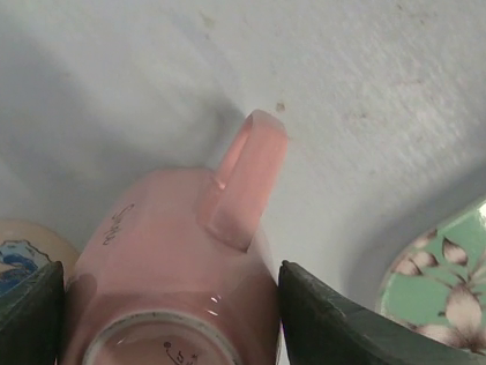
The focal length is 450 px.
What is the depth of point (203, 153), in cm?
21.8
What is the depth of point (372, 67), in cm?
20.2
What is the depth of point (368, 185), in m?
0.218
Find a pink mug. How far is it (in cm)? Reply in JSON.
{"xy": [170, 347], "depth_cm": 11.5}
